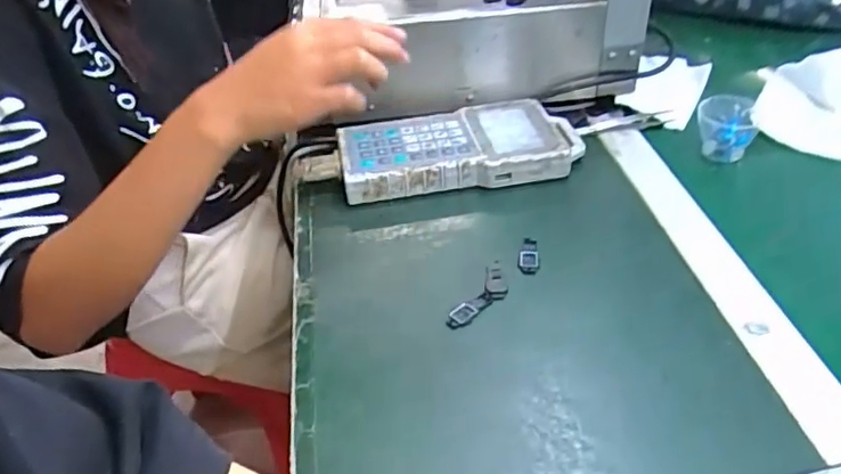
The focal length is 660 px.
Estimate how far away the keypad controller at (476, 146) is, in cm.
61.7
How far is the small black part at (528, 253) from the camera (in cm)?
51.7
